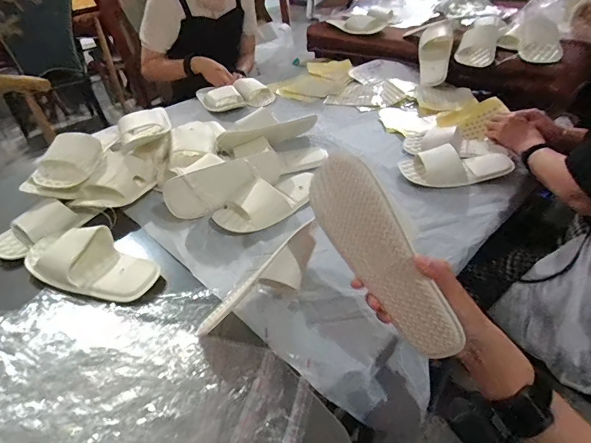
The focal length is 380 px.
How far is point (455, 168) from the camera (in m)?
0.785
